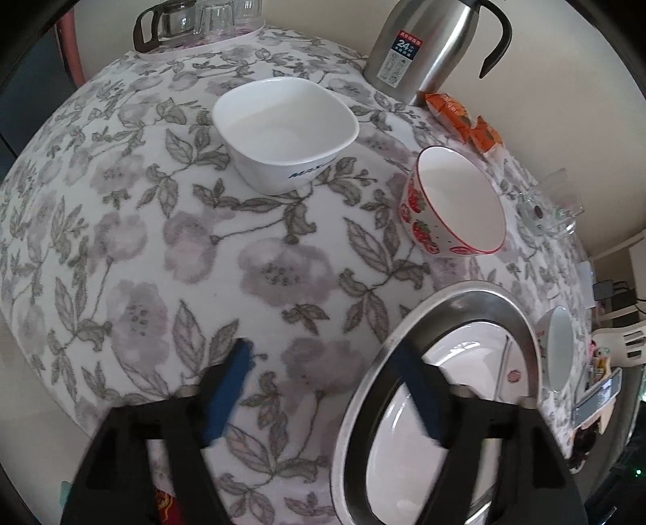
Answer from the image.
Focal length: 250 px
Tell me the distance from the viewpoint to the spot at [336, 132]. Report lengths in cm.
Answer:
19.0 centimetres
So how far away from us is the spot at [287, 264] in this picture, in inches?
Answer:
7.7 inches
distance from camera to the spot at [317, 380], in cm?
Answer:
17.7 centimetres
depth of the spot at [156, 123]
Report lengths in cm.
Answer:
19.7 centimetres
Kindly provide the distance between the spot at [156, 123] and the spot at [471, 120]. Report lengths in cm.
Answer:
44.9 centimetres
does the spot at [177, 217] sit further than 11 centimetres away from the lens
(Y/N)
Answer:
Y
